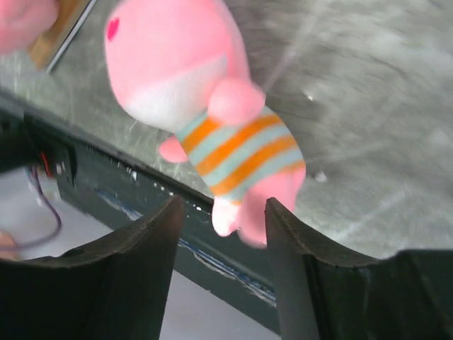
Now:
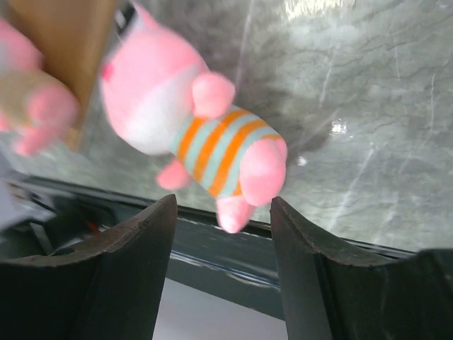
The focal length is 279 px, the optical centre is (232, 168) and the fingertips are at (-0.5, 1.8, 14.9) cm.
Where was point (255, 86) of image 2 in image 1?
[303, 76]
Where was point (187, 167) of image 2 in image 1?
[191, 159]
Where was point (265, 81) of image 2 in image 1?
[316, 76]
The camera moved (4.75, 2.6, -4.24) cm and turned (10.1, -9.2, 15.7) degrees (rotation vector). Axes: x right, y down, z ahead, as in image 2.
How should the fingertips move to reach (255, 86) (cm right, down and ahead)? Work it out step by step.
Same point in image 1: (303, 76)
Lens distortion: small
Without the rotation = (303, 76) rotated by (-10.1, 9.2, -15.7) degrees = (326, 103)
Shift in x = 326 − 255 = 71 px
Pixels from centre = 326 − 232 = 94 px
Depth = (focal length × move right − pixels from centre × move ahead) / shift = (279 × 4.75 − 94 × (-4.24)) / 71 = (1325.25 − (-398.56)) / 71 = 1723.81 / 71 = 24.3 cm
Right of the camera = (x − centre x) × depth / focal length = (255 − 232) × 24.3 / 279 = 2.0 cm
Down from the camera = (y − centre y) × depth / focal length = (86 − 168) × 24.3 / 279 = -7.1 cm
From the fingertips = (right, down, depth) − fingertips = (2.0, -7.1, 24.3) − (-0.5, 1.8, 14.9) = (2.5, -8.9, 9.4) cm
Between the fingers? no
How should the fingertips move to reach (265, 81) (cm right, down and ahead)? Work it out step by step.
Same point in image 1: (316, 76)
Lens distortion: small
Without the rotation = (316, 76) rotated by (-10.1, 9.2, -15.7) degrees = (339, 99)
Shift in x = 339 − 265 = 74 px
Pixels from centre = 339 − 232 = 107 px
Depth = (focal length × move right − pixels from centre × move ahead) / shift = (279 × 4.75 − 107 × (-4.24)) / 74 = (1325.25 − (-453.68)) / 74 = 1778.93 / 74 = 24.0 cm
Right of the camera = (x − centre x) × depth / focal length = (265 − 232) × 24.0 / 279 = 2.8 cm
Down from the camera = (y − centre y) × depth / focal length = (81 − 168) × 24.0 / 279 = -7.5 cm
From the fingertips = (right, down, depth) − fingertips = (2.8, -7.5, 24.0) − (-0.5, 1.8, 14.9) = (3.3, -9.3, 9.1) cm
Between the fingers? no
